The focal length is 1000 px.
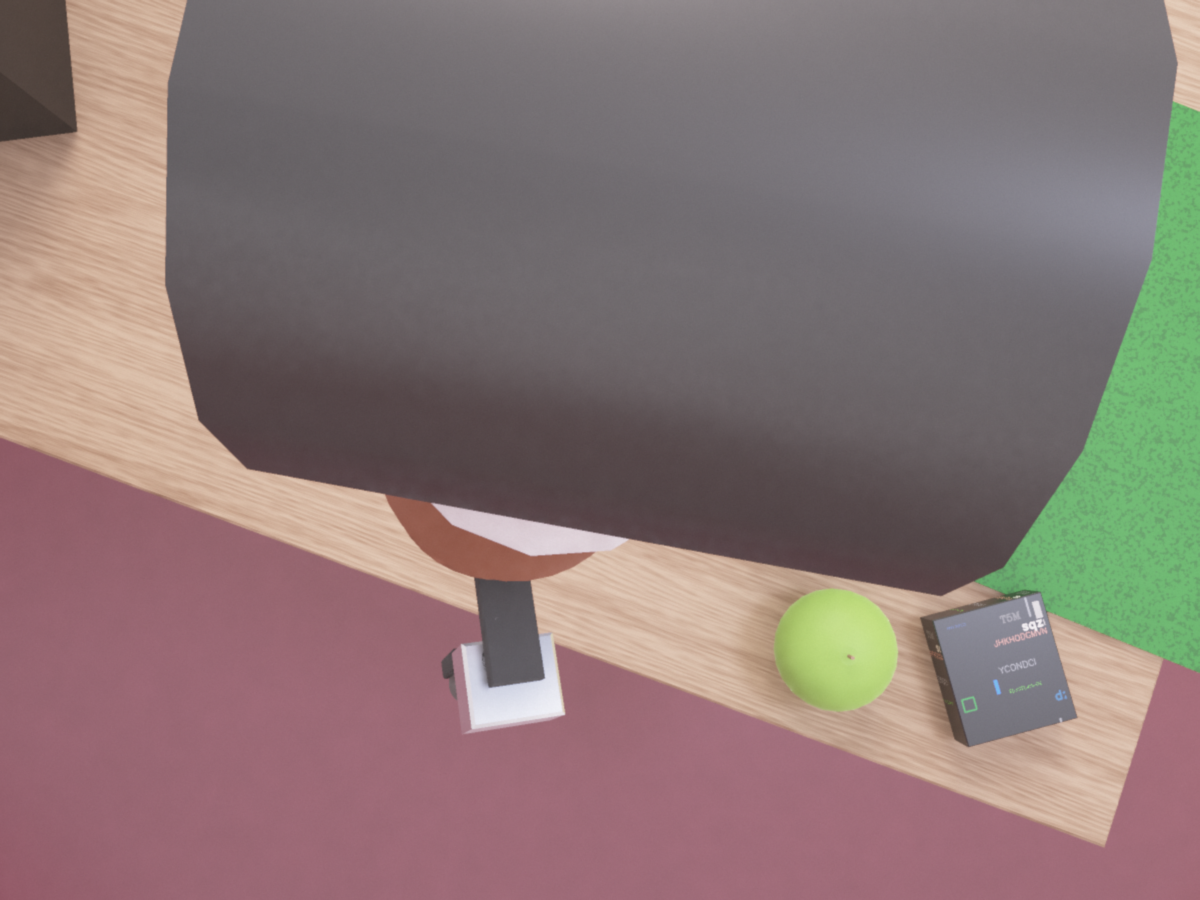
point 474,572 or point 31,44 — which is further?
point 31,44

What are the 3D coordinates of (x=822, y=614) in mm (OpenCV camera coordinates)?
(144, 107, 646)

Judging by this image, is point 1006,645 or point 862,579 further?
point 1006,645

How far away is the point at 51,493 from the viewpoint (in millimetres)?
1642

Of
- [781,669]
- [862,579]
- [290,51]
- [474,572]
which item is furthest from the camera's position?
[781,669]

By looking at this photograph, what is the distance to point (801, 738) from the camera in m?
1.612

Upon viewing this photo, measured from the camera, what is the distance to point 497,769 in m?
1.607

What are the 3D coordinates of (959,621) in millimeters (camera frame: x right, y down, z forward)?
(245, 117, 680)

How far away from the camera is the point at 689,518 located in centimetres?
14.2

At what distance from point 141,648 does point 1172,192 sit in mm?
1552

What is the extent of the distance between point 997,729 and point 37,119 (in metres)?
0.792

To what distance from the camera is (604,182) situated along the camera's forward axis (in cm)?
11.4

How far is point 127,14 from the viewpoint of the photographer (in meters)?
0.746

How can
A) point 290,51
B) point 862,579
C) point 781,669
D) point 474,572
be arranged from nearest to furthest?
point 290,51, point 862,579, point 474,572, point 781,669

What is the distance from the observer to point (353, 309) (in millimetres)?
122

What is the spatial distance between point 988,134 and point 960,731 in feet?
2.112

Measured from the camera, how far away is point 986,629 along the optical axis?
68.0 centimetres

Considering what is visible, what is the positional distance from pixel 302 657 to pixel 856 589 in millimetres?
1152

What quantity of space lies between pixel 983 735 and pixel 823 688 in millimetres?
127

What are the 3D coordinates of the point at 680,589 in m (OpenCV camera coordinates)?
(0.057, 0.099, 0.711)

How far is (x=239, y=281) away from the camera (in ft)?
0.398

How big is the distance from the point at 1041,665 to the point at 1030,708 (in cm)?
3.0
